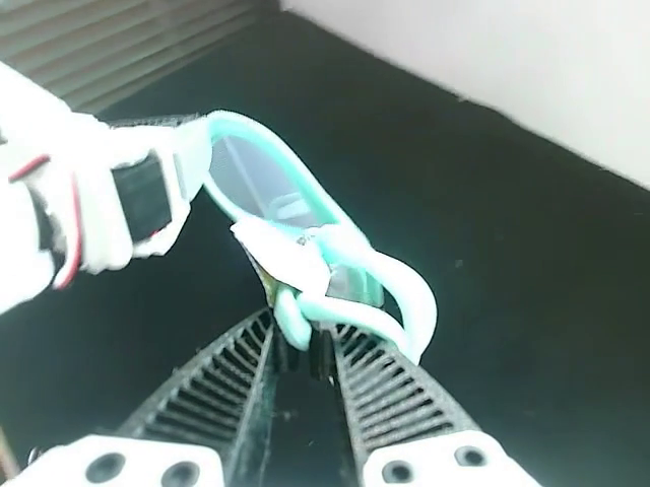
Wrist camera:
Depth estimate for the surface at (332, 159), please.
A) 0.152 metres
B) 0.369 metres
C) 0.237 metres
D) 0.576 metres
D)
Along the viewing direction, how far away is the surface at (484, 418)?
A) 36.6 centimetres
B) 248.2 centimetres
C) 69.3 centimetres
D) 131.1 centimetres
A)
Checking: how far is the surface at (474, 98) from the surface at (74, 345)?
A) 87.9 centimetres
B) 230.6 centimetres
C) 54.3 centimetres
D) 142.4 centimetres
C)
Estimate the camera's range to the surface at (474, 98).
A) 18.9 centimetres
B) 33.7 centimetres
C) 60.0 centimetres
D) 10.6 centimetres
C)
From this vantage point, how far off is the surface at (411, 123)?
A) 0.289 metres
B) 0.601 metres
B)
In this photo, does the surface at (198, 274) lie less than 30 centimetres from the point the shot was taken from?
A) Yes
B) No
B)
